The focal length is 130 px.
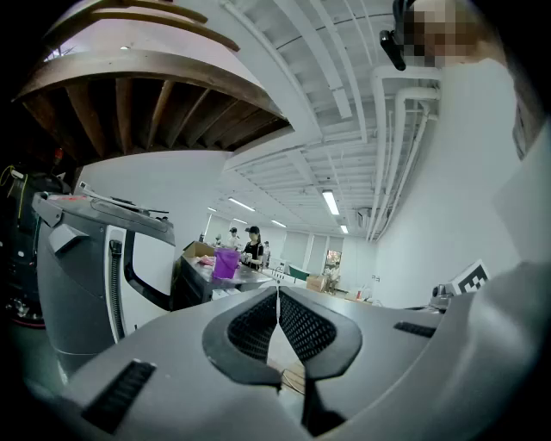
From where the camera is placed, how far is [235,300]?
0.079 m

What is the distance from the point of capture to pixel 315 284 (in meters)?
4.743

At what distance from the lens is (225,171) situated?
2653mm

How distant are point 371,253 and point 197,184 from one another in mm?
5760

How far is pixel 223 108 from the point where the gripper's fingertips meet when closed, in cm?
137.3

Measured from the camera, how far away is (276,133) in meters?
1.503

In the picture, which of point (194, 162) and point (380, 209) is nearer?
point (194, 162)

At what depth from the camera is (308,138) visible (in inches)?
53.26

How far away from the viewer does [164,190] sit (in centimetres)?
134.9

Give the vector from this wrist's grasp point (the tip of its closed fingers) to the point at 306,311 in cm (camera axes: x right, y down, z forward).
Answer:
(1.1, 0.1, -4.0)

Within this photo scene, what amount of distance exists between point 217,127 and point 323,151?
4.982 ft

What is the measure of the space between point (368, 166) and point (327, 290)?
4.817 metres

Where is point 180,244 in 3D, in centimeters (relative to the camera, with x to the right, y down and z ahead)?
(-137.4, 31.0, 162.3)

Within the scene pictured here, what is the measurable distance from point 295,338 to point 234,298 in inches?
2.08

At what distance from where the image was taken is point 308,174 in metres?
2.220

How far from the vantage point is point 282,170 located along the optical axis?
8.468 ft

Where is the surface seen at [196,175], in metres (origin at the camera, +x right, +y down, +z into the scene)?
(-1.165, -0.707, 1.691)

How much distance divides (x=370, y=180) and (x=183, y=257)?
9.495 feet

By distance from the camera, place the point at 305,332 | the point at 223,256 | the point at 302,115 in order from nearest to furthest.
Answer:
the point at 305,332 → the point at 223,256 → the point at 302,115

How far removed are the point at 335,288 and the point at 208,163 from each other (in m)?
5.762

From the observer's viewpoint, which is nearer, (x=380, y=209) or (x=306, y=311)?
(x=306, y=311)

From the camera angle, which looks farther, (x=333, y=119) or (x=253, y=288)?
(x=333, y=119)

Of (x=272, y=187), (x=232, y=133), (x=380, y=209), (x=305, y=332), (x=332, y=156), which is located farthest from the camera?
(x=272, y=187)

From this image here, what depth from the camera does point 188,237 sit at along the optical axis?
68.09 inches

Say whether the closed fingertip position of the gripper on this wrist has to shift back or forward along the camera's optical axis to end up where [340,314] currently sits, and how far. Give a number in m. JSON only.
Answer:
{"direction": "back", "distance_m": 0.053}

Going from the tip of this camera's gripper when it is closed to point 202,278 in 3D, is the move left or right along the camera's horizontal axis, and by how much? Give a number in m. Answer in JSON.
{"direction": "left", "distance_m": 0.394}

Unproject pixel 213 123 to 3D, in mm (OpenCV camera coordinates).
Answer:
(-714, -1157, 1210)
